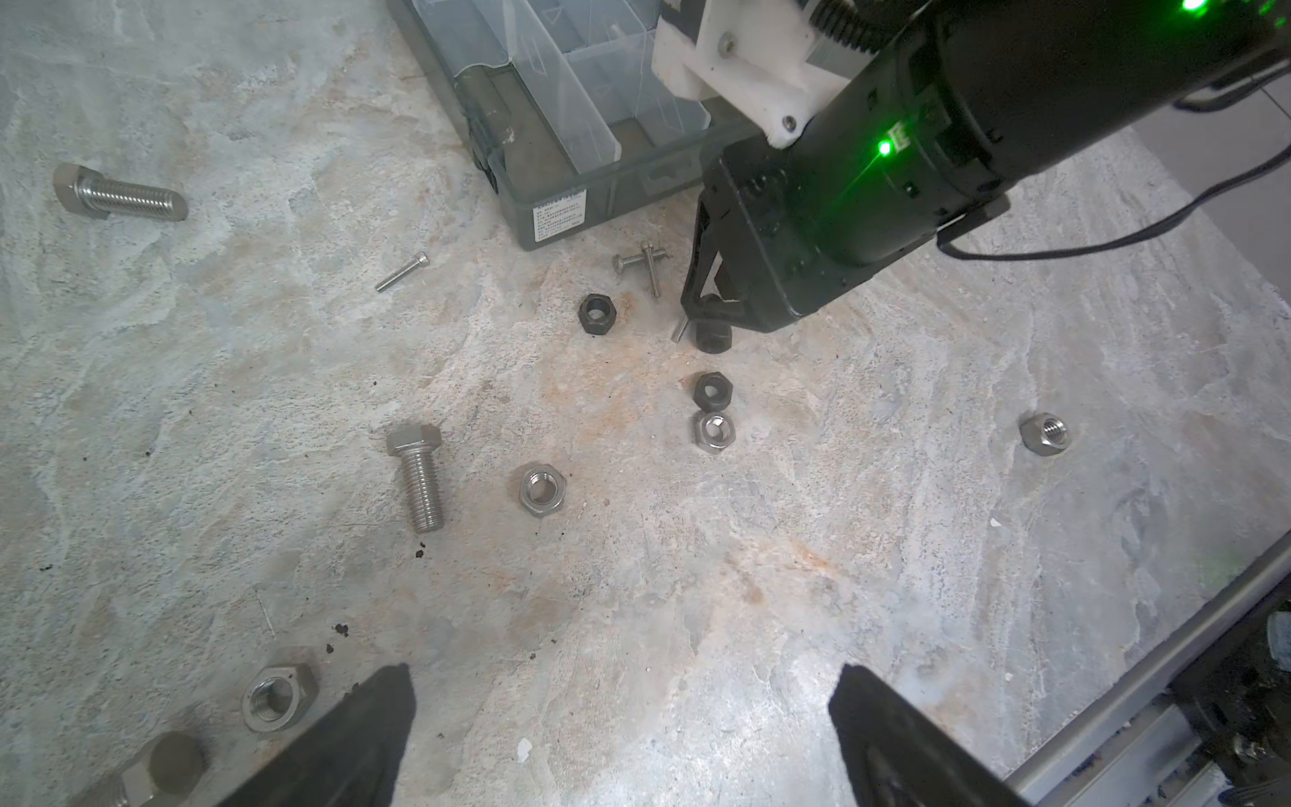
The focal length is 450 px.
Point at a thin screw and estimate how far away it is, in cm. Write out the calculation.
Position in the image: (419, 261)
Edges: (375, 286), (427, 255)
Span in the image = sqrt((427 - 375)**2 + (286 - 255)**2) = 61 px
Physical span ~ 3.4 cm
Distance = focal length * physical span / span in the image = 450 * 3.4 / 61 = 25.1 cm
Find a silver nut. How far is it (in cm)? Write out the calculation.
Position in the image: (280, 696)
Edges: (276, 666), (282, 729)
Span in the image = sqrt((282 - 276)**2 + (729 - 666)**2) = 63 px
Physical span ~ 2.8 cm
Distance = focal length * physical span / span in the image = 450 * 2.8 / 63 = 20.0 cm
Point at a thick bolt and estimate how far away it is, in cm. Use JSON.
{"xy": [410, 444], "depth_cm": 22.1}
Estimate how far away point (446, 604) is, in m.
0.223
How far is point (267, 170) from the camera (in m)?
0.278
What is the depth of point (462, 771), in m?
0.204
